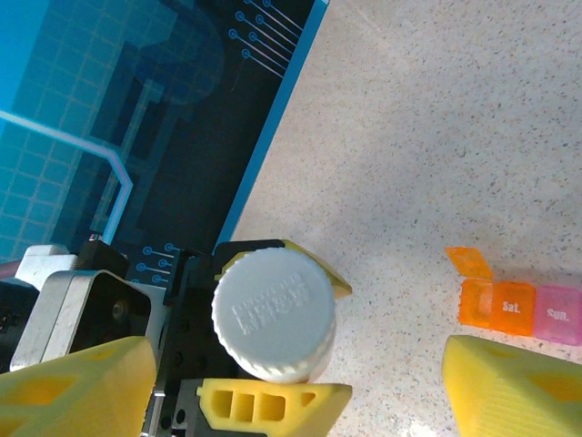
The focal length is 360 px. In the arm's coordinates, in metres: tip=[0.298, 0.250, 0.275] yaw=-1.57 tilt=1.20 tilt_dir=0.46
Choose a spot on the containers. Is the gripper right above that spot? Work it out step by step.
Containers: at (514, 309)
Where the gripper would land: right of the image
Gap right in the image ~ -0.020 m
Gap up in the image ~ 0.061 m
Image right, in the arm's axes = (cos(yaw), sin(yaw)) = (cos(-1.57), sin(-1.57)) = (0.001, -1.000)
Image up, in the arm's axes = (-sin(yaw), cos(yaw)) = (1.000, 0.001)
Move = gap right * image right + gap up * image up = -0.020 * (0.001, -1.000) + 0.061 * (1.000, 0.001) = (0.061, 0.020) m
New position = tip + move = (0.298, 0.250) + (0.061, 0.020) = (0.359, 0.270) m
Distance to move = sqrt(0.061**2 + 0.020**2) = 0.064 m
Lined up (within 0.02 m)? 0.064 >= 0.02, so no
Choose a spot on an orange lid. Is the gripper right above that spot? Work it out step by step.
Orange lid: at (468, 260)
Where the gripper would land: right of the image
Gap right in the image ~ -0.035 m
Gap up in the image ~ 0.100 m
Image right, in the arm's axes = (cos(yaw), sin(yaw)) = (cos(-1.57), sin(-1.57)) = (0.001, -1.000)
Image up, in the arm's axes = (-sin(yaw), cos(yaw)) = (1.000, 0.001)
Move = gap right * image right + gap up * image up = -0.035 * (0.001, -1.000) + 0.100 * (1.000, 0.001) = (0.100, 0.035) m
New position = tip + move = (0.298, 0.250) + (0.100, 0.035) = (0.398, 0.285) m
Distance to move = sqrt(0.100**2 + 0.035**2) = 0.106 m
Lined up (within 0.02 m)? 0.106 >= 0.02, so no
